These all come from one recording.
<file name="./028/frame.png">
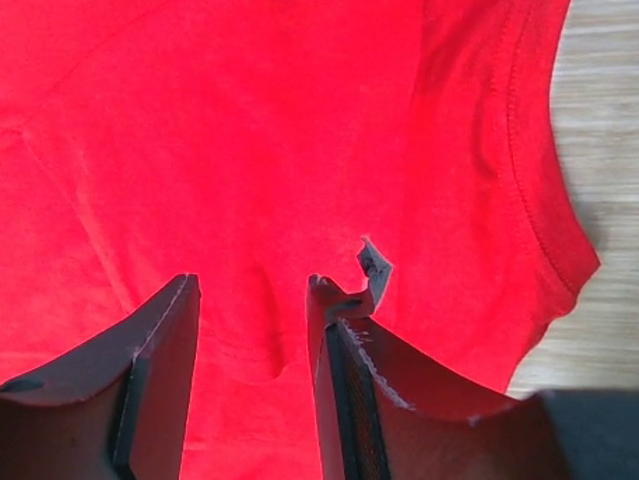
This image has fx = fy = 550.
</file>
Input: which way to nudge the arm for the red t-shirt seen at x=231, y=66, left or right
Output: left
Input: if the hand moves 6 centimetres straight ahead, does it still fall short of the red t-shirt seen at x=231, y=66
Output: yes
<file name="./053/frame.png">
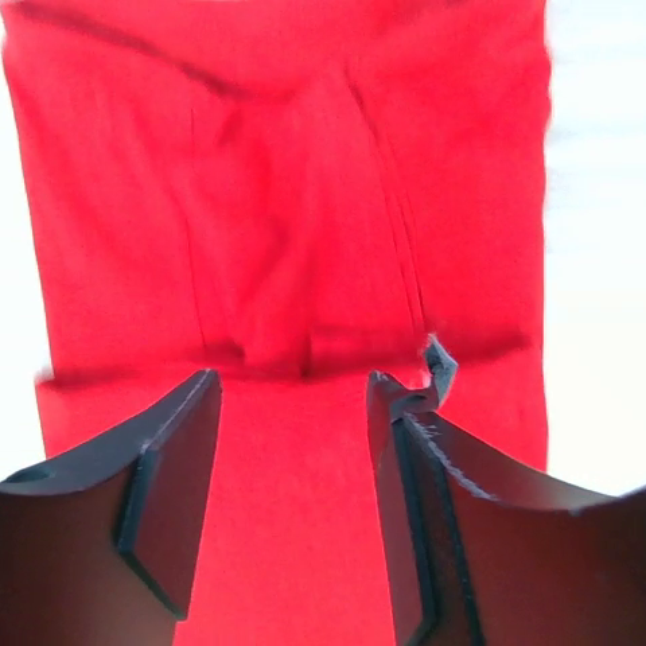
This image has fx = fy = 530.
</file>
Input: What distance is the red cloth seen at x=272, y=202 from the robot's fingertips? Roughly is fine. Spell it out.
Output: thirteen centimetres
